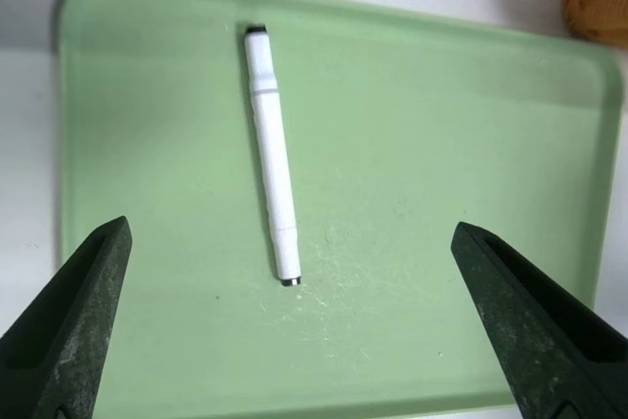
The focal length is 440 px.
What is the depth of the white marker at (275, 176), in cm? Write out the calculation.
Real size ≈ 15.4 cm
Opposite edges: (255, 26), (291, 285)
Size in the image = √((291 − 255)² + (285 − 26)²) = 261 px
Distance from the camera = focal length × real size ÷ size in the image = 440 × 15.4 ÷ 261 = 26.0 cm
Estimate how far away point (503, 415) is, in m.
0.348
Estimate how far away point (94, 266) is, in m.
0.100
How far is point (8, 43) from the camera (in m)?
0.233
